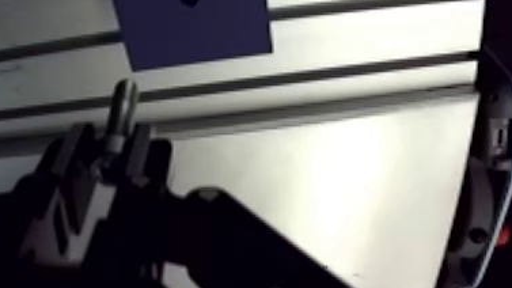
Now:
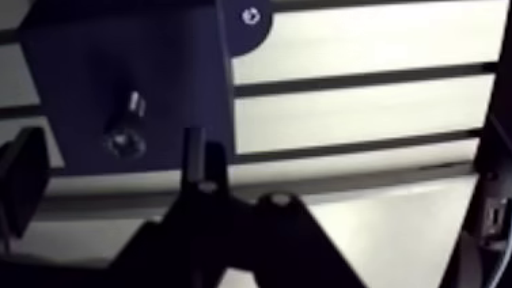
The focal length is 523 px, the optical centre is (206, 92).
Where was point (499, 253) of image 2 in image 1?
[506, 173]
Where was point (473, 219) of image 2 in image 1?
[479, 141]
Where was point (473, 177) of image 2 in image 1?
[475, 96]
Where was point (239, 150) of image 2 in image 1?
[269, 71]
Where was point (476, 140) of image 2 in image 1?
[474, 62]
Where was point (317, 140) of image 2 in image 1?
[336, 61]
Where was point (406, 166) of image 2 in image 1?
[415, 87]
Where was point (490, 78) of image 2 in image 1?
[481, 2]
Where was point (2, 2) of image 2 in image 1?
out of view
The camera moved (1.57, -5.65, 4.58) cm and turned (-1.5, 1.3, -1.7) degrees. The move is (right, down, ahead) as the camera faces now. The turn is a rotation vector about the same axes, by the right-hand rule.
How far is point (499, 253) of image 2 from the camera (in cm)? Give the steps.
Match in image 1: (506, 173)
Lens distortion: too large to triangulate
Depth by eye ≈ 33.6 cm
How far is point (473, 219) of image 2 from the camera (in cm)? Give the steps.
Match in image 1: (479, 141)
Lens distortion: too large to triangulate
Depth by eye ≈ 34.2 cm
